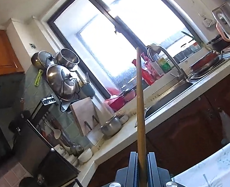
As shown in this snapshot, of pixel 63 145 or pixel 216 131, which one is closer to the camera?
pixel 216 131

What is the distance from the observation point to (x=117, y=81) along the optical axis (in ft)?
4.730

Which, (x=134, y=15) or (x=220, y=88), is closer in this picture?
(x=220, y=88)

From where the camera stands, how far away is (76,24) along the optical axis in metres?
1.543

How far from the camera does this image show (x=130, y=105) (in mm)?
1232

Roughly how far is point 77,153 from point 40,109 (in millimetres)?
409

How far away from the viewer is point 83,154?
918 millimetres

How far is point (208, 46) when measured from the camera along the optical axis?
100.5 centimetres

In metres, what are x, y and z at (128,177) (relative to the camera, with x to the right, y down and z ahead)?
(0.007, 0.052, 0.080)

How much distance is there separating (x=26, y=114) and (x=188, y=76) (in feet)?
4.164

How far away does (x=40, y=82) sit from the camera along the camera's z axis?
3.422ft

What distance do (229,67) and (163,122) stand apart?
16.75 inches

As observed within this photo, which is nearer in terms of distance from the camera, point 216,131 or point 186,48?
point 216,131

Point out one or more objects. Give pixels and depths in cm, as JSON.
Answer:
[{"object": "chopstick", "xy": [140, 110], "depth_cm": 12.5}]

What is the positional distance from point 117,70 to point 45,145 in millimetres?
986

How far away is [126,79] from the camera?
142.4 centimetres

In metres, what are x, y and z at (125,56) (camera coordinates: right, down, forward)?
(0.097, -0.361, 1.409)

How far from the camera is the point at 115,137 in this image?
0.943 metres
